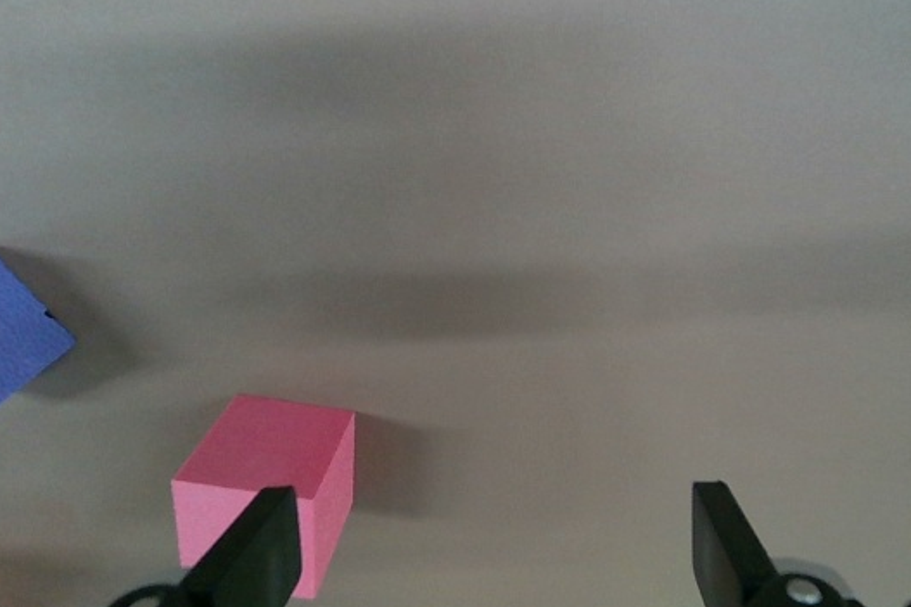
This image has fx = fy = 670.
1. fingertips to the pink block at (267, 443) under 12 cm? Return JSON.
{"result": false}
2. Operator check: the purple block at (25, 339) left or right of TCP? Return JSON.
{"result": "left"}
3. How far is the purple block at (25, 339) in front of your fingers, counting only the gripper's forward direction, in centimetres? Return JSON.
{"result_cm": 13.4}
